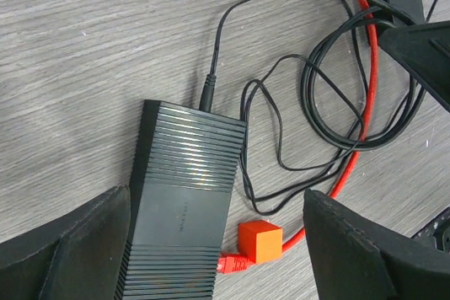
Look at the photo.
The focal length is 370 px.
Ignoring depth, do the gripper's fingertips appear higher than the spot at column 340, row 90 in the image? No.
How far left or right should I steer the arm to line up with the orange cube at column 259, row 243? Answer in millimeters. 31 mm to the right.
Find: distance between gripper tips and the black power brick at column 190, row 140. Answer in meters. 0.086 m.
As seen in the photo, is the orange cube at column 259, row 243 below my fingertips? Yes.
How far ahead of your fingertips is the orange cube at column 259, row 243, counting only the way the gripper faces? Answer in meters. 0.038 m.
